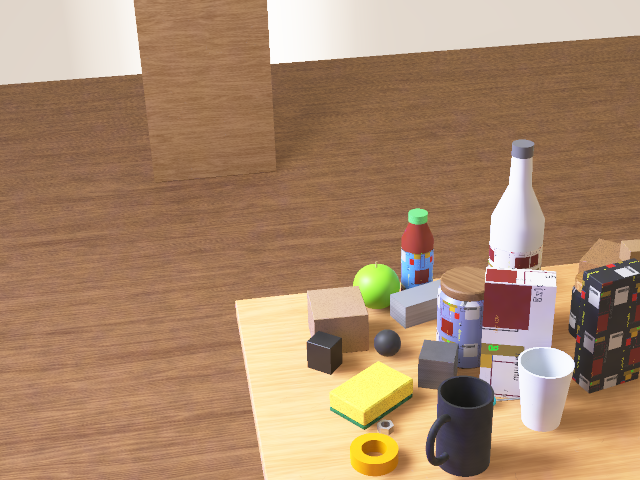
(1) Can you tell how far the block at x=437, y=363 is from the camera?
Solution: Roughly 4.4 ft.
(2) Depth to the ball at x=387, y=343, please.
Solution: It's about 4.6 ft away.
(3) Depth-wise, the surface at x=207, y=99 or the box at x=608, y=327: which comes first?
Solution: The box at x=608, y=327 is nearer the lens.
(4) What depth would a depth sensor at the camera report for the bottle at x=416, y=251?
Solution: 5.0 ft, roughly.
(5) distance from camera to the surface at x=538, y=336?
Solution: Roughly 4.2 ft from the viewpoint.
